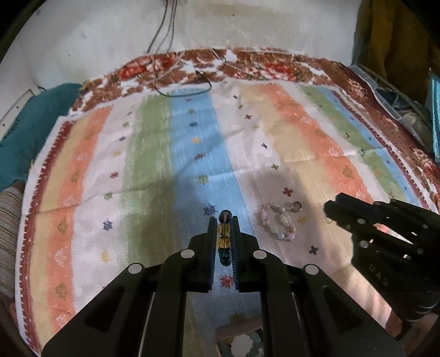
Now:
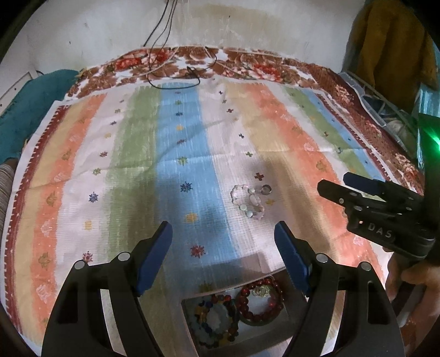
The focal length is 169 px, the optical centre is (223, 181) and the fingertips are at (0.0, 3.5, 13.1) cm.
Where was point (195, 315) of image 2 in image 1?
[227, 345]
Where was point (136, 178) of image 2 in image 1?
[153, 202]
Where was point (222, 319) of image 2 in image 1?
[253, 345]
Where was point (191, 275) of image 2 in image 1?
[221, 306]
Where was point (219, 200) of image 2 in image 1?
[247, 223]
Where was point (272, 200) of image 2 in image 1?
[303, 217]
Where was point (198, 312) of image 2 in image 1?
[229, 341]
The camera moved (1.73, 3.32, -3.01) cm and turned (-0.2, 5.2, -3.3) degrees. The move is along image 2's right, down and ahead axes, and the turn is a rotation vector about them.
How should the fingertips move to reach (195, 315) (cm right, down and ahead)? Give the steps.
Match in image 1: (227, 345)
Lens distortion: too large to triangulate
Estimated depth ≈ 17.3 cm
Right of the camera ≈ -3.7 cm
Down from the camera ≈ 18.2 cm
From the fingertips = (right, down, depth) - fingertips = (-3.7, 18.2, 17.3) - (0.0, 3.5, 13.1) = (-3.7, 14.7, 4.2) cm
Between the fingers? no
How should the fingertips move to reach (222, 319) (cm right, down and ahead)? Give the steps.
Match in image 1: (253, 345)
Lens distortion: too large to triangulate
Estimated depth ≈ 17.5 cm
Right of the camera ≈ -0.1 cm
Down from the camera ≈ 19.0 cm
From the fingertips = (right, down, depth) - fingertips = (-0.1, 19.0, 17.5) - (0.0, 3.5, 13.1) = (-0.1, 15.5, 4.4) cm
Between the fingers? no
